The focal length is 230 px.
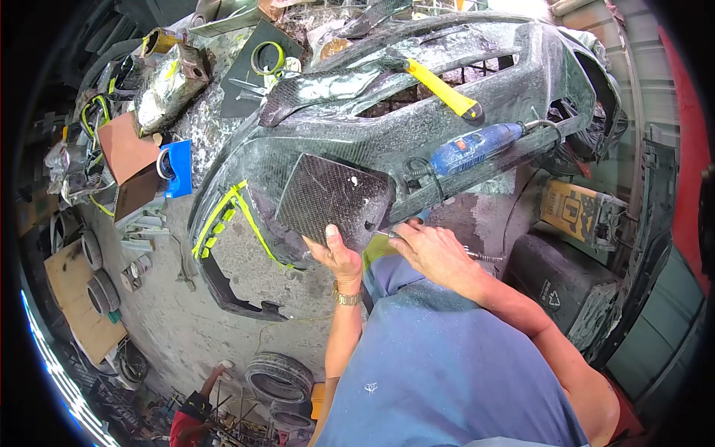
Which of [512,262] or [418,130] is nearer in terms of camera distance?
[418,130]

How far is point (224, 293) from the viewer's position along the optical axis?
64.7 centimetres

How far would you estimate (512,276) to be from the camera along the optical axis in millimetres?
1369

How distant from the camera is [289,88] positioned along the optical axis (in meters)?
0.315

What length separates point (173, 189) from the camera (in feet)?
1.501

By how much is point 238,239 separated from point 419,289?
1455 mm

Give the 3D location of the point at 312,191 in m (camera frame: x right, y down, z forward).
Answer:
(-0.075, -0.041, 0.299)

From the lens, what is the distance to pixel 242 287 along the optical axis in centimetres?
155.5

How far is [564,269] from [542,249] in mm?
306

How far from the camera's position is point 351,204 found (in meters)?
0.322

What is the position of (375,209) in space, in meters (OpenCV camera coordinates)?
(0.010, -0.020, 0.346)

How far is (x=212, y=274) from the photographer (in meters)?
0.612

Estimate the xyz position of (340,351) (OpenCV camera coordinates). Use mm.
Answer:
(-50, 230, 360)

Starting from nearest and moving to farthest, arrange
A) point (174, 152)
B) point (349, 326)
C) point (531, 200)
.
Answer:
point (349, 326) → point (174, 152) → point (531, 200)

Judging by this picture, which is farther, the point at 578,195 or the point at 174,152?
the point at 578,195

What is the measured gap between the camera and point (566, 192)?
1.018 meters

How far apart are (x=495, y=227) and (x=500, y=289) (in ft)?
4.254

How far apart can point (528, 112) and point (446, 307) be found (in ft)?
1.346

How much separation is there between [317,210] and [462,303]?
0.265 metres

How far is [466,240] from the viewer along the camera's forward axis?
4.705 ft

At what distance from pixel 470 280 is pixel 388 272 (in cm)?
29.5

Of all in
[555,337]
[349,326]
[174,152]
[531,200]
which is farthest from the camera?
[531,200]

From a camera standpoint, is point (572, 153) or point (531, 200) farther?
point (531, 200)
